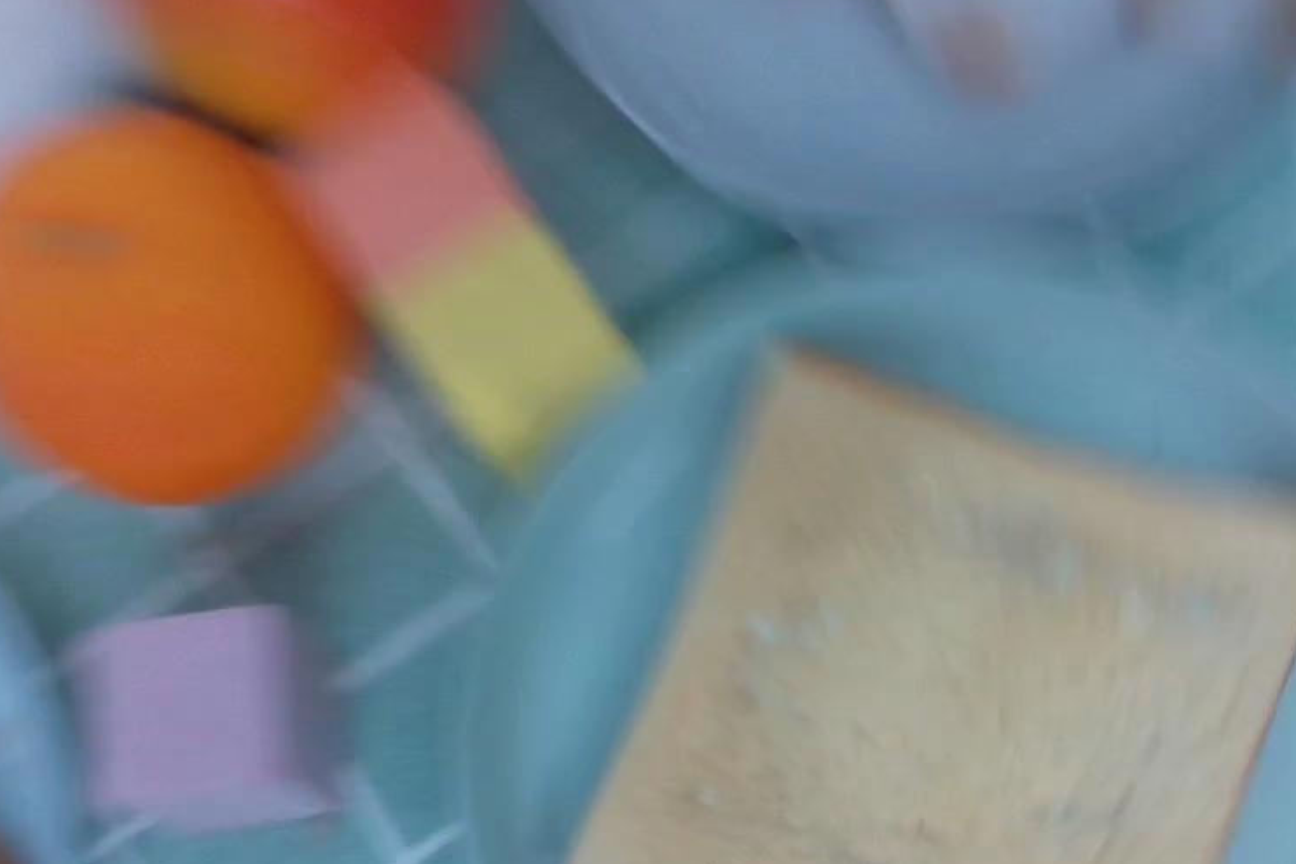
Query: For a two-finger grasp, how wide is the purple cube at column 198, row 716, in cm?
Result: 4.9 centimetres
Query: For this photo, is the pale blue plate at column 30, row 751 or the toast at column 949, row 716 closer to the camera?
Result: The toast
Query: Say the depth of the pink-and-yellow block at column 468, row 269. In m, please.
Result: 0.303 metres
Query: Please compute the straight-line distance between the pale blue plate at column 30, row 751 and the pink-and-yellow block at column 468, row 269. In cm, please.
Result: 13.7 centimetres
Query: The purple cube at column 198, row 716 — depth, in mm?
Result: 293 millimetres
